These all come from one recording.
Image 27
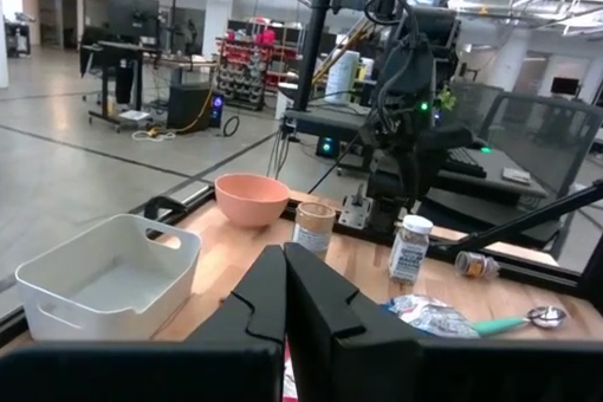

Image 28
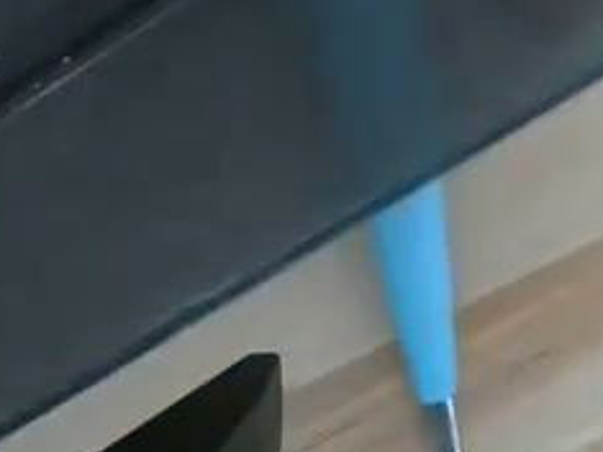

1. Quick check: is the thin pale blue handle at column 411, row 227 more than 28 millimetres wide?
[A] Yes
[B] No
[B] No
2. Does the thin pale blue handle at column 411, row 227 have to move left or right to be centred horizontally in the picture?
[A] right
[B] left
[B] left
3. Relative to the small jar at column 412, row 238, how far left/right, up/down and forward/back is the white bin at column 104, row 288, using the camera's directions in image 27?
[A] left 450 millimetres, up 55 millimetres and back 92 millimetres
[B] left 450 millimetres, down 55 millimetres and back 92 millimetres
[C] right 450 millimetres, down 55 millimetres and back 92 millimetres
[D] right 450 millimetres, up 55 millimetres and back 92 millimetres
[B] left 450 millimetres, down 55 millimetres and back 92 millimetres
